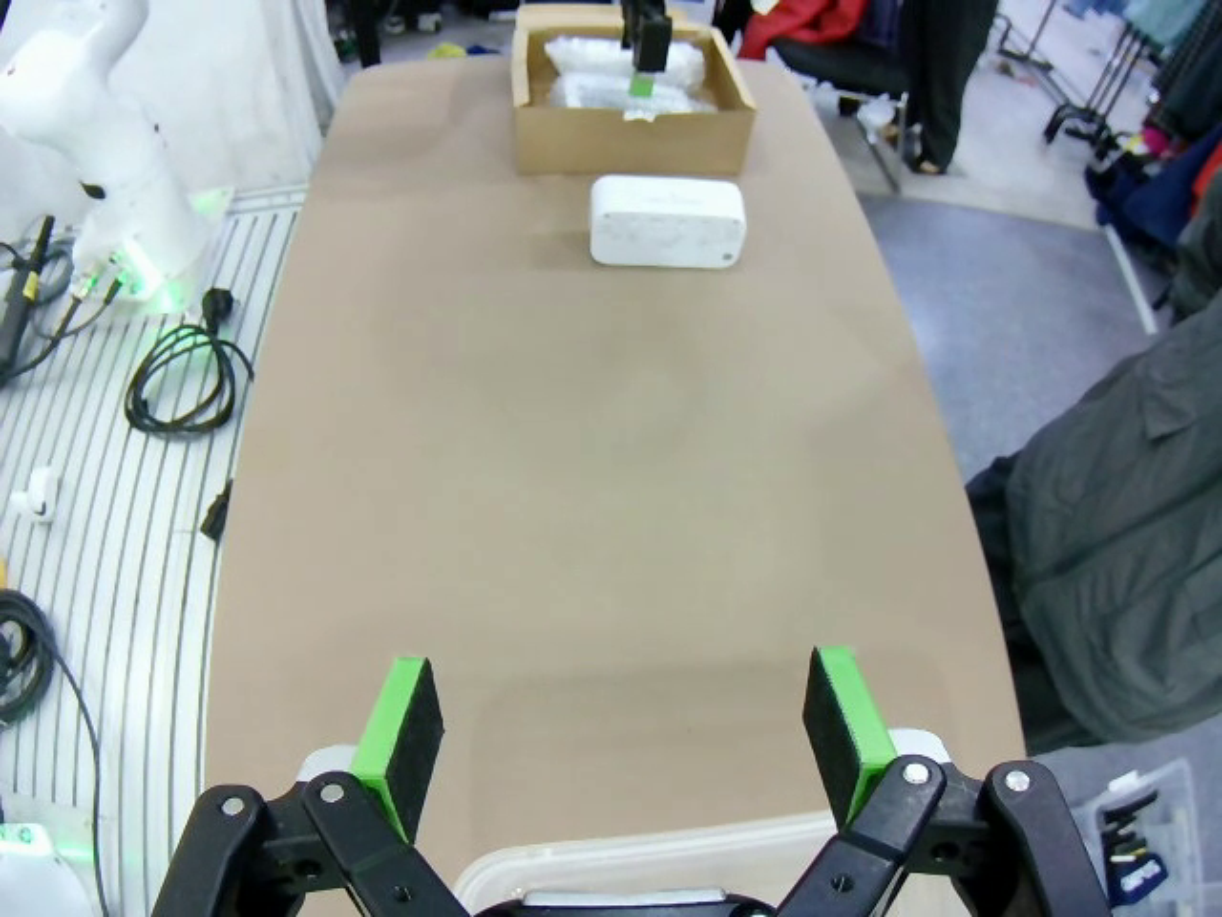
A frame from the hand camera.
[request] How far does the box lie from the point of view of this shot? In cm, please. Digits only.
[reply] 57.3
[request] What's the physical length of the box? In cm, please. Digits only.
[reply] 13.6
